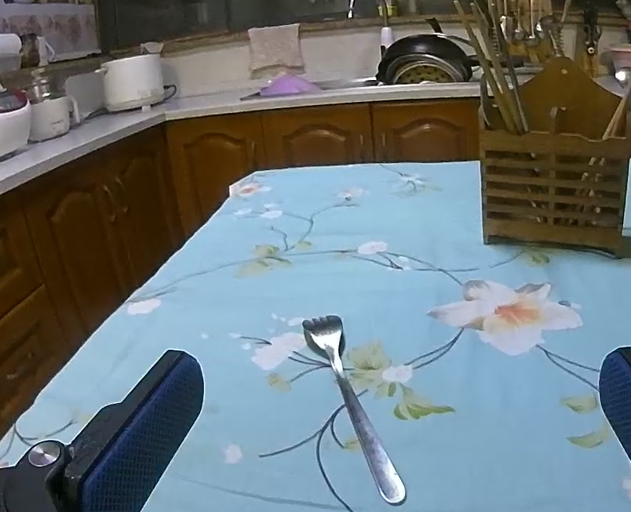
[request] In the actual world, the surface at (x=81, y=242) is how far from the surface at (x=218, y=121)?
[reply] 617 mm
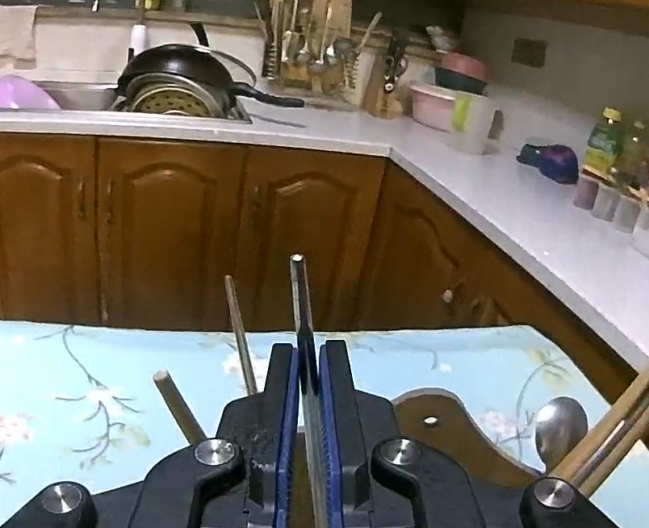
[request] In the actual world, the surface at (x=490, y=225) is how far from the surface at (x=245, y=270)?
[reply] 677 mm
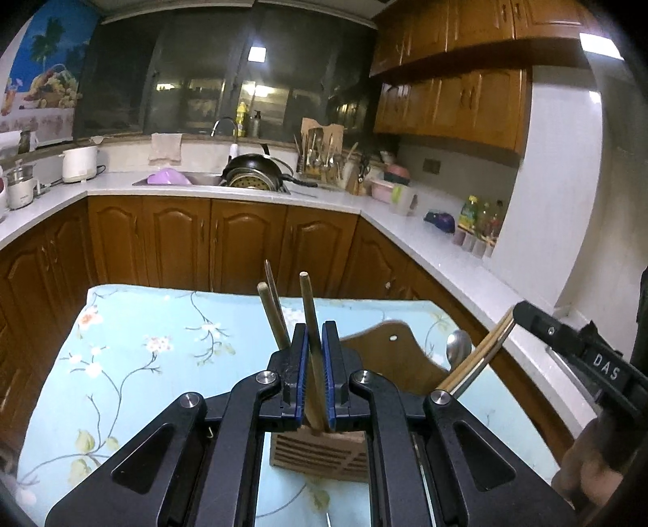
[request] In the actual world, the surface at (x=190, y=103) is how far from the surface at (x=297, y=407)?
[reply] 1907 mm
